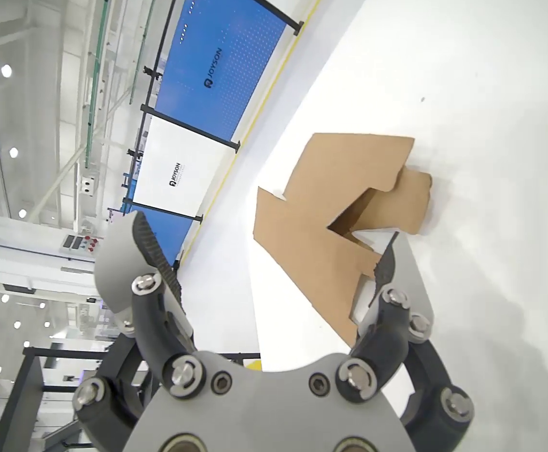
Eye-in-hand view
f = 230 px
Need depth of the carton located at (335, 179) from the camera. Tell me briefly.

Roughly 0.221 m from the viewpoint.

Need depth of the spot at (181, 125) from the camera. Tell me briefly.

Roughly 2.520 m from the viewpoint.

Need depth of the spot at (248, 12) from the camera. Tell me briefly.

Roughly 1.884 m from the viewpoint.

